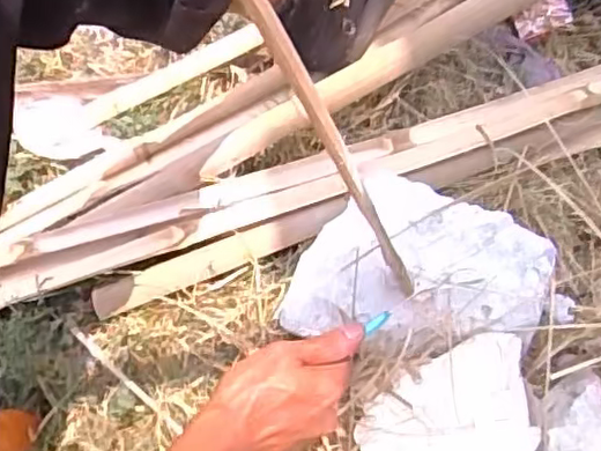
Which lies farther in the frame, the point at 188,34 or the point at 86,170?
the point at 86,170

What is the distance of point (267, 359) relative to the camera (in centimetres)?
46.9

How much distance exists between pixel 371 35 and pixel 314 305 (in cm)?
26.2

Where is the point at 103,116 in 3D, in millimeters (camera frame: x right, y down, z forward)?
(-202, -112, 730)

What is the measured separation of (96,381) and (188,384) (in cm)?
8.0

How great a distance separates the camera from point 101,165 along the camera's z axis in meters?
0.71

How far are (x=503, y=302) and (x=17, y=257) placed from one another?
43.4cm

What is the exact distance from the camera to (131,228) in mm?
660

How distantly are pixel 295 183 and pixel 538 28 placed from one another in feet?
0.94

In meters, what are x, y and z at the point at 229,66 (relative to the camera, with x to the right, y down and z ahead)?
(-0.072, -0.160, 0.713)

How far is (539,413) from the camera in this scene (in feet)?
1.62

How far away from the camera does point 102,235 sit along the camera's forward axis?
662 mm

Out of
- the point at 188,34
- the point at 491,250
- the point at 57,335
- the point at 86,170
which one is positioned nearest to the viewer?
the point at 188,34

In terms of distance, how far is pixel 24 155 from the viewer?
2.313 feet

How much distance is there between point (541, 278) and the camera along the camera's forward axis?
534mm

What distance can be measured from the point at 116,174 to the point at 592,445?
488 mm

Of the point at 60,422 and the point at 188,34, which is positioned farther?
the point at 60,422

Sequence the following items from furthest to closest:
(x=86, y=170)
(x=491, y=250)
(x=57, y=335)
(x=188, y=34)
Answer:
(x=86, y=170) → (x=57, y=335) → (x=491, y=250) → (x=188, y=34)

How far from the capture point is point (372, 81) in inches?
24.95

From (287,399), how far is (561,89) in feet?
1.32

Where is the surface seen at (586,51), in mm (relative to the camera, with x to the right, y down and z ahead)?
(282, -171, 682)

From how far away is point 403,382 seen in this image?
21.27 inches
